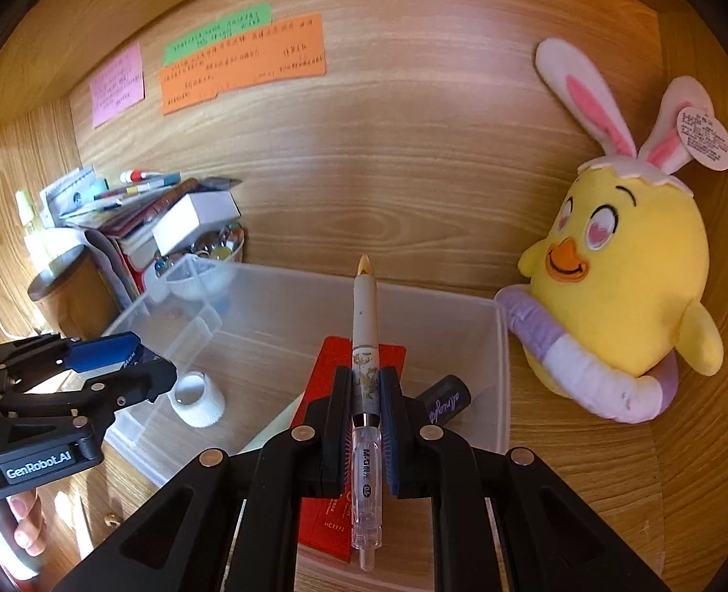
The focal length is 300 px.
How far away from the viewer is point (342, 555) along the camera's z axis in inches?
3.95

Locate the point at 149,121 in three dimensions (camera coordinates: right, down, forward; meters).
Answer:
(-0.268, -0.222, 0.249)

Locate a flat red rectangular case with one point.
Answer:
(329,370)

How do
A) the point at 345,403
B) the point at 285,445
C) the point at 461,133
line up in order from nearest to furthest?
the point at 285,445
the point at 345,403
the point at 461,133

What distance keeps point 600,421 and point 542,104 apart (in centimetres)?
26.2

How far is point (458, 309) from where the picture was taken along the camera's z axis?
18.0 cm

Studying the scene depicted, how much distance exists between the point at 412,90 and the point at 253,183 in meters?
0.187

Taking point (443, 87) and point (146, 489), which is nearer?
point (146, 489)

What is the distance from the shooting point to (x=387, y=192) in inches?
10.41

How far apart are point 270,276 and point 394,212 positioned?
13.5cm

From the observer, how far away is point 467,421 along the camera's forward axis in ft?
0.552

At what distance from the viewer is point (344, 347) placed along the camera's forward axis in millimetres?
186

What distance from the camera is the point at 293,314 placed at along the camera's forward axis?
22.4cm

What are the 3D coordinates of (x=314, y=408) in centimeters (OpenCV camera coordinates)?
(-1.6, 3.7, 9.1)

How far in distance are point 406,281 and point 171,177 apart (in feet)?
1.006

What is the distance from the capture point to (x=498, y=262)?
27.9 centimetres

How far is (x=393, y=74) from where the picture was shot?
0.195 metres

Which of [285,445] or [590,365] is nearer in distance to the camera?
[285,445]
